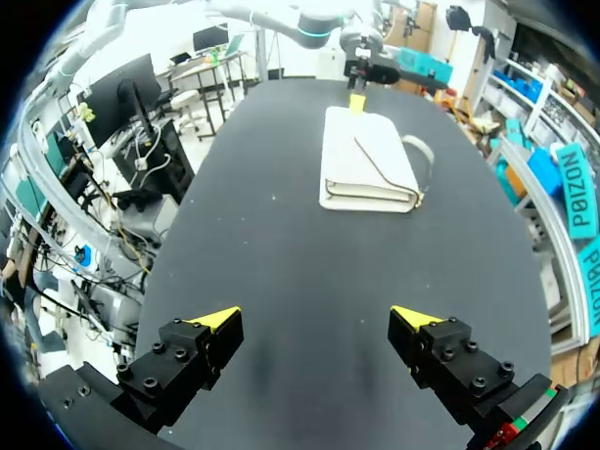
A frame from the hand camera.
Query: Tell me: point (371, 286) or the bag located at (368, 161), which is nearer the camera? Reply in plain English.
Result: Point (371, 286), it seems.
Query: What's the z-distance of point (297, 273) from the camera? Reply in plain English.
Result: Close to 23.3 cm.
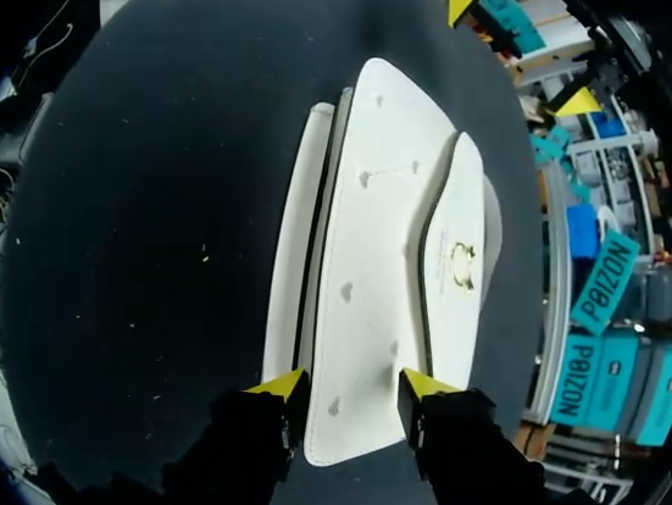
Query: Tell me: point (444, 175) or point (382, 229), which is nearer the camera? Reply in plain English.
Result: Point (382, 229), it seems.
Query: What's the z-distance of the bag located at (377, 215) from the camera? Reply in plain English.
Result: Close to 11.1 cm.
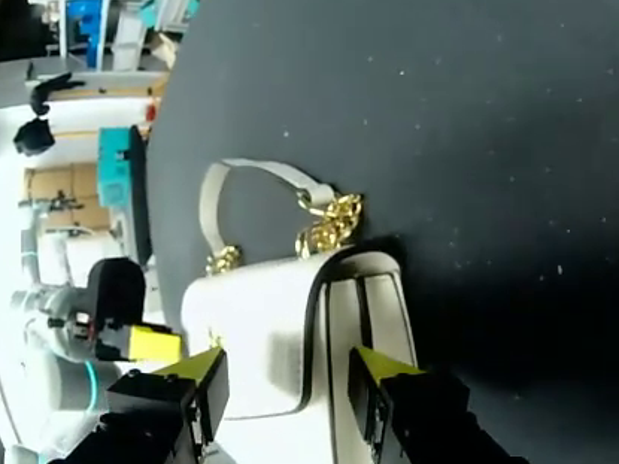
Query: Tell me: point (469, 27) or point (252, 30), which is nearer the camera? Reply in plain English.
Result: Point (469, 27), it seems.
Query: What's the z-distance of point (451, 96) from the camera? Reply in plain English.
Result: Close to 10.4 cm.
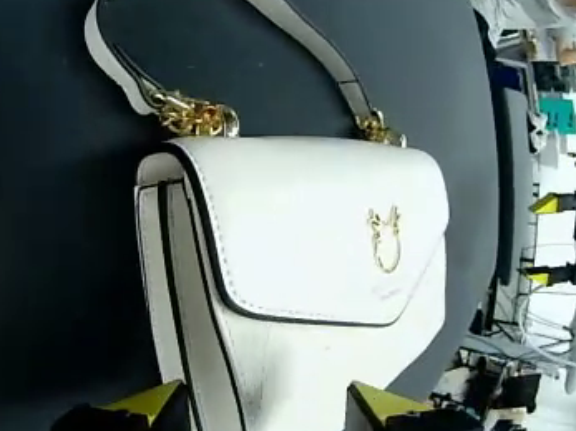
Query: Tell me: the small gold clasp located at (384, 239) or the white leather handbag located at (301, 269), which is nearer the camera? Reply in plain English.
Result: The white leather handbag, it seems.
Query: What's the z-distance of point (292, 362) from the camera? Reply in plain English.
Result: Close to 11.5 cm.
